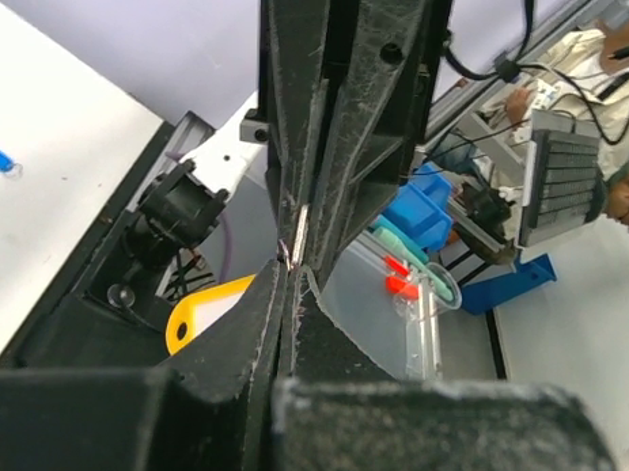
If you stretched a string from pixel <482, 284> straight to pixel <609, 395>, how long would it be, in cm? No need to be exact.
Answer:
Looks like 70 centimeters.
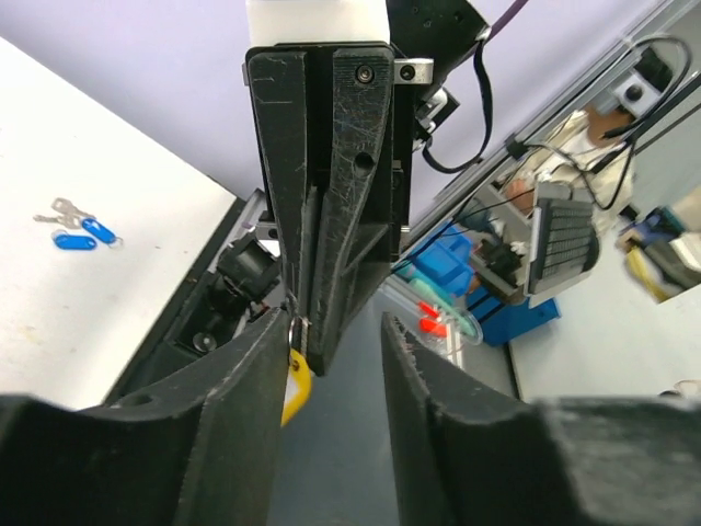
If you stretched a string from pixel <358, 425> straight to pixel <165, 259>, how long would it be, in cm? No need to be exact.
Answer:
Looks like 39 centimeters.
